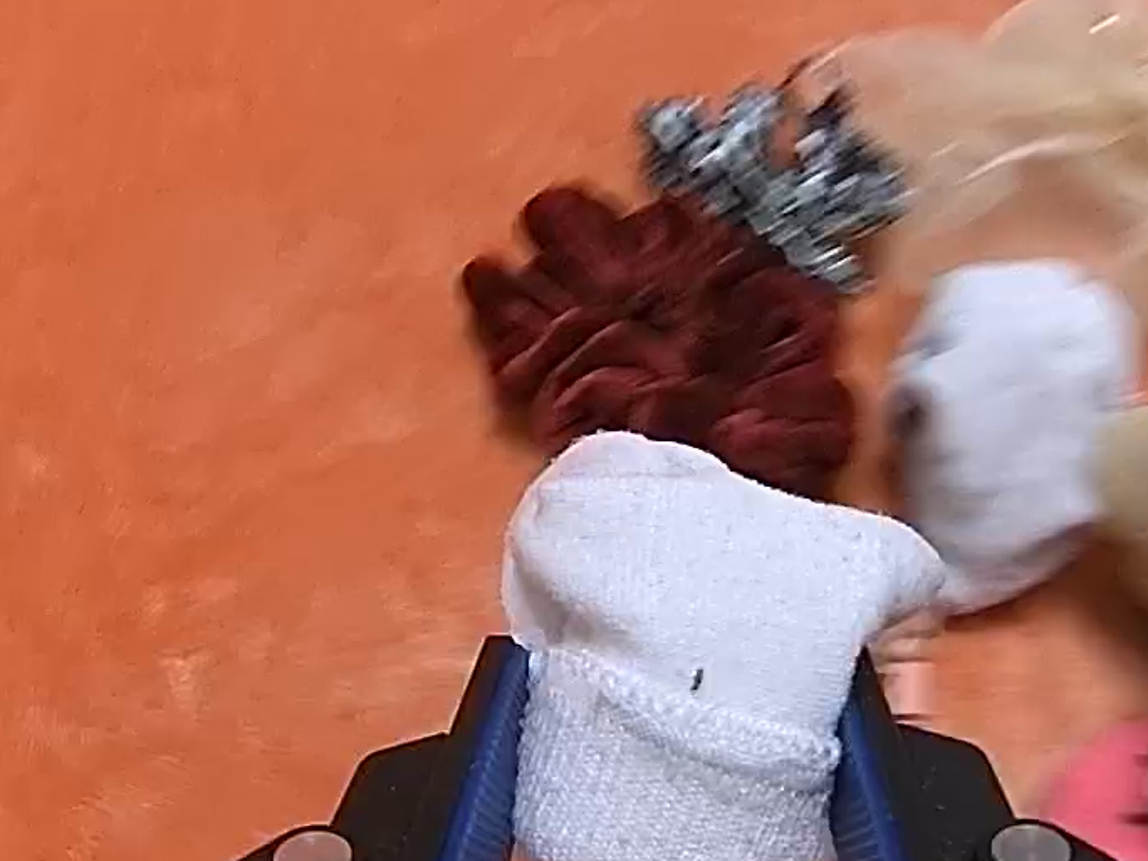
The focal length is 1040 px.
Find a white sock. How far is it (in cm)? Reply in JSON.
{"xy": [1021, 356], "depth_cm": 19.7}
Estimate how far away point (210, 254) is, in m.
0.226
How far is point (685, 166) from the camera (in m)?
0.248
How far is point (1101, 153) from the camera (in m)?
0.244
